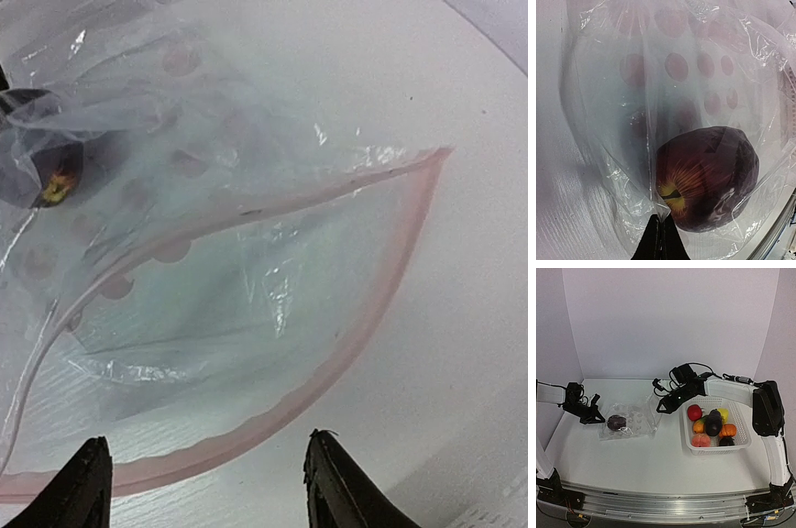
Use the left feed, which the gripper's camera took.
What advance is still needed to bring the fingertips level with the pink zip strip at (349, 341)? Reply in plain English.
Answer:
The gripper's remaining advance to be level with the pink zip strip at (349, 341) is 96 millimetres.
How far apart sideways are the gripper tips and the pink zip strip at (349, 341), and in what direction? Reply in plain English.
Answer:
The off-center distance of the pink zip strip at (349, 341) from the gripper centerline is 79 millimetres to the right.
